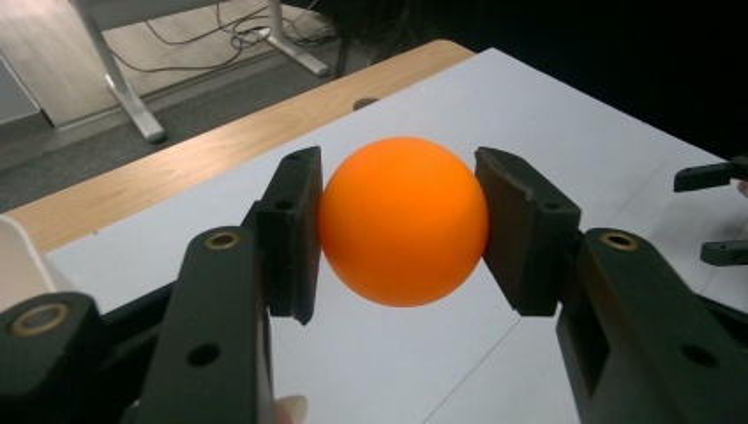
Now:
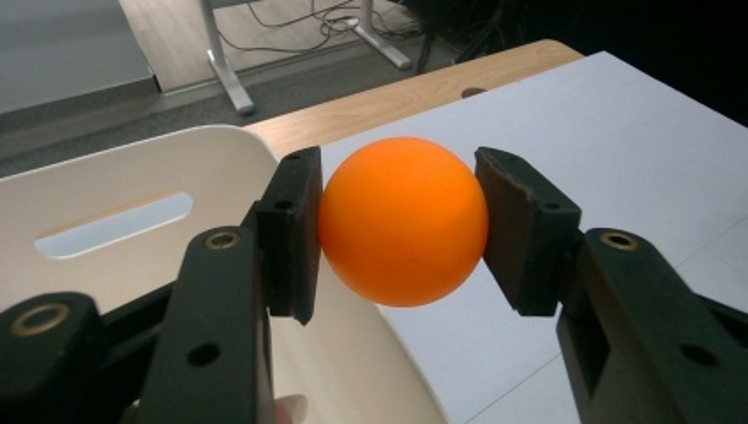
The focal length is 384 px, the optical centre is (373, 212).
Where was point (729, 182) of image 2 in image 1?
[613, 169]
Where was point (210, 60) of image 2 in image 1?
[110, 87]
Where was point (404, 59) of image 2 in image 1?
[322, 65]
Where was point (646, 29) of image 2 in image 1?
[541, 18]
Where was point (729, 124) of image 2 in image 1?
[609, 110]
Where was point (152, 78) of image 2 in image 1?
[40, 113]
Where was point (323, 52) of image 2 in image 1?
[236, 66]
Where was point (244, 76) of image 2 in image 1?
[150, 101]
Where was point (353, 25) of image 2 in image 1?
[265, 35]
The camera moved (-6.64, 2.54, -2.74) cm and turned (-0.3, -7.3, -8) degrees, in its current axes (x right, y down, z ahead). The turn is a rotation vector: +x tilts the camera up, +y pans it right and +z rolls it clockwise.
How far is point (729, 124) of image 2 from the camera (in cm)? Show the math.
Match in image 1: (609, 110)
Lens distortion: small
Corrected for the turn = (609, 110) rotated by (0.3, 7.3, 8) degrees = (697, 139)
Disparity in x = 697 - 729 = -32 px
Pixels from centre = 697 - 373 = 324 px
Depth = (focal length · move right - pixels from centre · move ahead) / disparity = (384 · (-6.64) - 324 · (-2.74)) / (-32) = (-2549.76 - (-887.76)) / (-32) = -1662 / (-32) = 51.9 cm
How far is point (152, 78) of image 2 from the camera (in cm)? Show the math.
Match in image 1: (40, 113)
Lens distortion: small
Corrected for the turn = (40, 113) rotated by (0.3, 7.3, 8) degrees = (132, 82)
Disparity in x = 132 - 152 = -20 px
Pixels from centre = 132 - 373 = -241 px
Depth = (focal length · move right - pixels from centre · move ahead) / disparity = (384 · (-6.64) - (-241) · (-2.74)) / (-20) = (-2549.76 - 660.34) / (-20) = -3210.1 / (-20) = 160.5 cm
